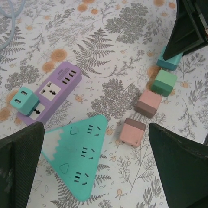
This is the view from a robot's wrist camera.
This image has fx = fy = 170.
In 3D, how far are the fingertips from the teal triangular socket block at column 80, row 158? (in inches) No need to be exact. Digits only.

6

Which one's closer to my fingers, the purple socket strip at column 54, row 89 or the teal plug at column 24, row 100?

teal plug

